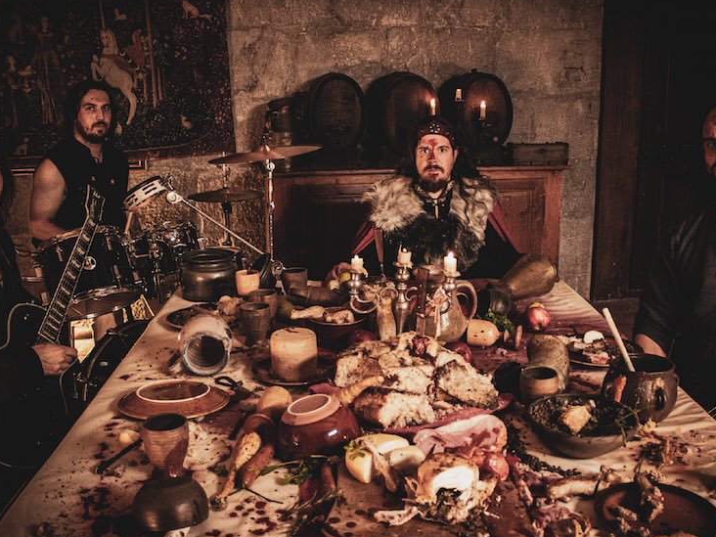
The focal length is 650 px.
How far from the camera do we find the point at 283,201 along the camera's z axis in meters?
5.53

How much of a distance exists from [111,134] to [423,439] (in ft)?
15.7

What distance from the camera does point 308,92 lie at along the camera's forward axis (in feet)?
19.3

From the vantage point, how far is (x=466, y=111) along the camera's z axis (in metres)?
5.85

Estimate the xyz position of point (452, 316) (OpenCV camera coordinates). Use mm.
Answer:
(369, 188, 2517)

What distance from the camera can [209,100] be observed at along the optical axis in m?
5.91

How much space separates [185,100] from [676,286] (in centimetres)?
445

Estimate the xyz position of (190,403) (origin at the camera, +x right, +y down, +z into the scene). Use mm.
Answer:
(-539, 434, 2070)

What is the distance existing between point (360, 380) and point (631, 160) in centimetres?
546

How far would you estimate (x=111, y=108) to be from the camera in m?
4.72

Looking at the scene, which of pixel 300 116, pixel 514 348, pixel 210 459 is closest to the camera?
pixel 210 459

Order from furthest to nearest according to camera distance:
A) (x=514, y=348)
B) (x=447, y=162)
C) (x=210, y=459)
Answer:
(x=447, y=162)
(x=514, y=348)
(x=210, y=459)

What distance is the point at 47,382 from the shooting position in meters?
2.73

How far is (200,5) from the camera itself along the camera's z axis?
576cm

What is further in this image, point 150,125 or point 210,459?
point 150,125

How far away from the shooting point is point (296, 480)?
5.58ft

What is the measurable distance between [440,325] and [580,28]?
4834mm

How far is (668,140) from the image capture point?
6.50 m

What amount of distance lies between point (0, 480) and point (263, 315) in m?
1.18

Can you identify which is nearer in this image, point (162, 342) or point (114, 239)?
point (162, 342)

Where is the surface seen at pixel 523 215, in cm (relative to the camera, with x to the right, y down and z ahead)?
(149, -47, 579)

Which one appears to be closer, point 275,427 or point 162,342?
point 275,427

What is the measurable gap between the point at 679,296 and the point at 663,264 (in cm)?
17
